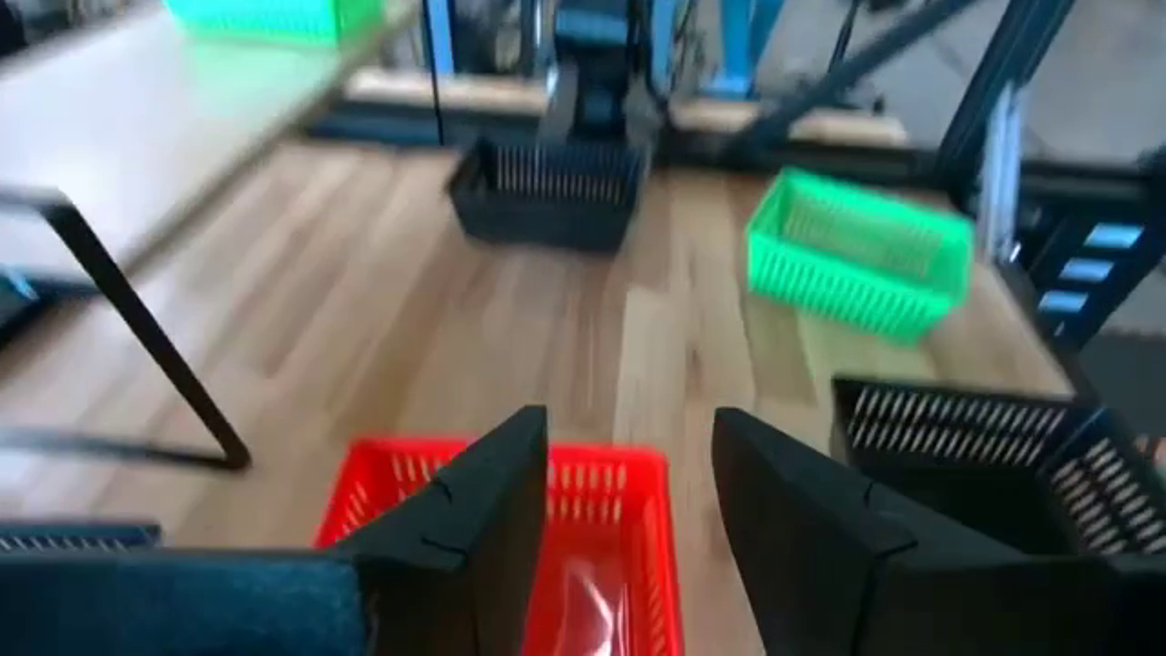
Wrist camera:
- 30 centimeters: is the green basket at x=835, y=235 wider than that? (yes/no)
- no
- Compute the depth of the red basket at x=605, y=602 in camera coordinates. Tell me briefly.
- The z-distance from the camera to the red basket at x=605, y=602 is 29.4 centimeters.
- Please report the distance between the lens and the black basket at x=1026, y=465. Tell me briefly.
- The estimated depth of the black basket at x=1026, y=465 from the camera is 35.9 centimeters.
- The green basket at x=835, y=235 and the red basket at x=605, y=602: distance? Tell me briefly.
- Straight-line distance, the green basket at x=835, y=235 to the red basket at x=605, y=602: 37.2 centimeters.
